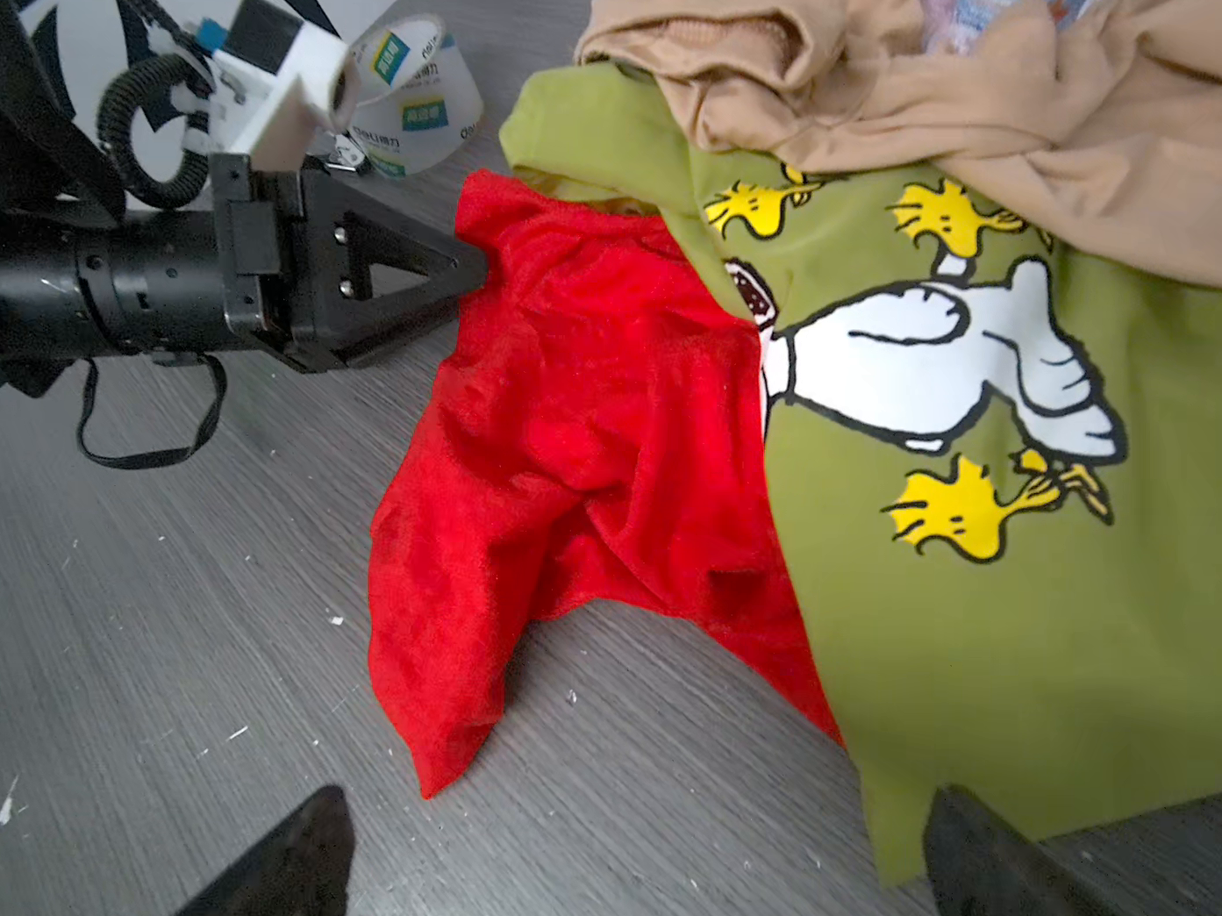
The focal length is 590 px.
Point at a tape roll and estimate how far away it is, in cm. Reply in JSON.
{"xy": [421, 104], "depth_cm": 36.9}
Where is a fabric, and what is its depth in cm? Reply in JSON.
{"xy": [1158, 561], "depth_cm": 14.1}
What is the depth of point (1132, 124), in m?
0.20
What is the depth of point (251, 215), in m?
0.23
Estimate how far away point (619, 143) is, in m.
0.22
